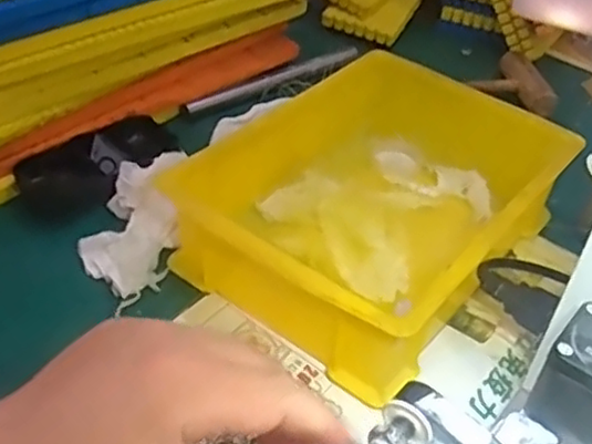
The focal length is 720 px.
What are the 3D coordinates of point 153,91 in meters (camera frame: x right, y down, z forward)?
(-0.113, -0.104, 0.579)

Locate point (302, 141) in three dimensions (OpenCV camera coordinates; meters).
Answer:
(0.005, -0.056, 0.505)

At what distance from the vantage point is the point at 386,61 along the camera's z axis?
1.735 feet

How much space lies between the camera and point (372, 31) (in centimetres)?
71.6

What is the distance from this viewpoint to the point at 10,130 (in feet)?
1.615

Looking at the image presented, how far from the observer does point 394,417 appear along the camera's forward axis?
0.826 feet

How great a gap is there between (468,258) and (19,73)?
313mm

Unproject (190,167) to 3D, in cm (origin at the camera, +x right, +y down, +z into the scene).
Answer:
(-6.3, -3.3, 44.0)

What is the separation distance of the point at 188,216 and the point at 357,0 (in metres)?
0.409

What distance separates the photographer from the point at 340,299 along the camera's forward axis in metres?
0.361

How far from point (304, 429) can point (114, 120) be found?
369 millimetres

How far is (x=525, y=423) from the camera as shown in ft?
0.841

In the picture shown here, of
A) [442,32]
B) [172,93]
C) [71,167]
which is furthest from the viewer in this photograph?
[442,32]

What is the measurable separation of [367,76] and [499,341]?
0.212 metres

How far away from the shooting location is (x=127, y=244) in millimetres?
471

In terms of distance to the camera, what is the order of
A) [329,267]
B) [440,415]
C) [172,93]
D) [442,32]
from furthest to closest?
[442,32], [172,93], [329,267], [440,415]

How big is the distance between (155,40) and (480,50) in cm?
34.8

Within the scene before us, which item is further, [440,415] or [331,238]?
[331,238]

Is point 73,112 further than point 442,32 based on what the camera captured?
No

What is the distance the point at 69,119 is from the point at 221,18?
0.147 metres

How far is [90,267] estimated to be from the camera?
464 mm

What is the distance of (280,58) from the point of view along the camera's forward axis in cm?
67.1

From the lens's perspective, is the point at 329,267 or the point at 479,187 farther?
the point at 479,187
